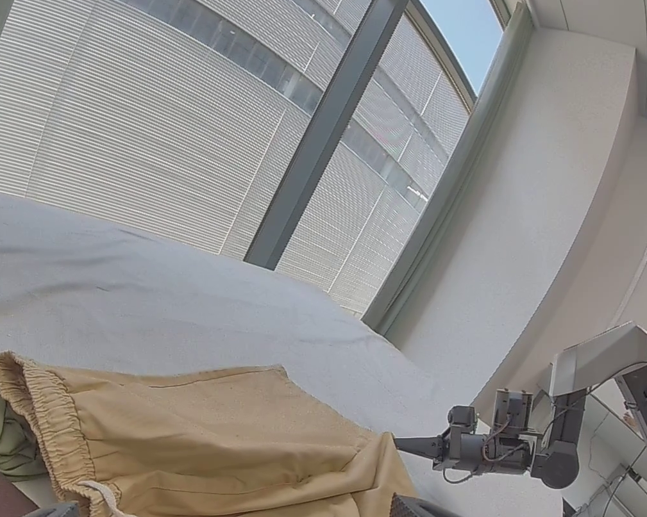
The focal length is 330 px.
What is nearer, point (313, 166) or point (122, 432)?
point (122, 432)

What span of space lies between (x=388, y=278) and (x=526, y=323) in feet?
2.906

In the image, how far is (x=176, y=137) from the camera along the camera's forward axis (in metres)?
1.197

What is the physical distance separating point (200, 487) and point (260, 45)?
154.5 centimetres

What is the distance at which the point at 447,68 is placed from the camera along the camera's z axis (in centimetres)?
209.0

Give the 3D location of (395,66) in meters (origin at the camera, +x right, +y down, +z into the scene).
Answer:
(0.424, -1.031, 1.777)

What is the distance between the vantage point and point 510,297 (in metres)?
1.989

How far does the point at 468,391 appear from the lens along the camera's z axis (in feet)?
6.400

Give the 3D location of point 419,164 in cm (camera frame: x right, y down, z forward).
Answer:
(61.3, -59.4, 217.5)

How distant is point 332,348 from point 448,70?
2.059 metres

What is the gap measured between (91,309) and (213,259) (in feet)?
2.595

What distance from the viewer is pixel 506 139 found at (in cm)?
221.7

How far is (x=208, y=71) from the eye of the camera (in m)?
1.198

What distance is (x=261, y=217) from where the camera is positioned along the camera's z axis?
1640 mm

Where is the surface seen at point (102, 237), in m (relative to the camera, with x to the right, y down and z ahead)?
(-0.579, -0.081, 0.776)

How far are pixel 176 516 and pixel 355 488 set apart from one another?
0.222 meters

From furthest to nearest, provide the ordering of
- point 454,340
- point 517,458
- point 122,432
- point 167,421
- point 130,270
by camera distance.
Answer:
1. point 454,340
2. point 130,270
3. point 517,458
4. point 167,421
5. point 122,432

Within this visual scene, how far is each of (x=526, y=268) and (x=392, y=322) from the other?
91.4 centimetres

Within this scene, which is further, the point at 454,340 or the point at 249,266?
the point at 454,340

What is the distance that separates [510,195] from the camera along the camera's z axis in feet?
6.990

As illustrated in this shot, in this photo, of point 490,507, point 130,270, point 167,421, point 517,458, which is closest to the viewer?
point 167,421

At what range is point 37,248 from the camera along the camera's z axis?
504mm

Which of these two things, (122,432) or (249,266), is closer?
(122,432)
